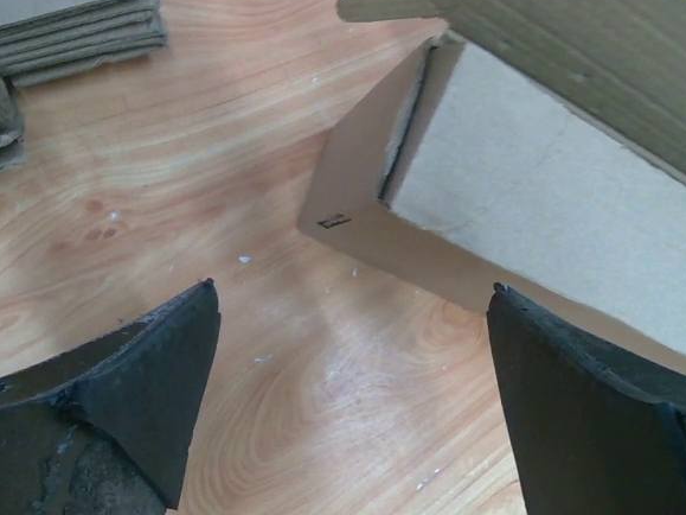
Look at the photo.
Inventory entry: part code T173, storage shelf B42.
1. Estimate how much forward motion is left before the fingertips draw level with the point at (582, 208). (Unit: cm)
1.9 cm
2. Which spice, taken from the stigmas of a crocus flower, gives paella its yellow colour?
Saffron
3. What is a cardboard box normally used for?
It is normally used for packing, storing or shipping things.
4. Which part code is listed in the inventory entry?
The part code listed is T173.
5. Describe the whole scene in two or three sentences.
A brown cardboard box sits at the upper right on a light brown wood-grain surface, and a stack of flat cardboard-like pieces is at the upper left. Two dark gripper fingers reach in from the lower left and lower right. Small pale specks are scattered on the surface between them.
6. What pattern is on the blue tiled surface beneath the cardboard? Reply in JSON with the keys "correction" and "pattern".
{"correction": "The surface is not blue tile; it is light brown and looks like wood.", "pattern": "wood grain"}
7. Where does the point at (582, 208) sit, left or right, with respect to the gripper?
Right
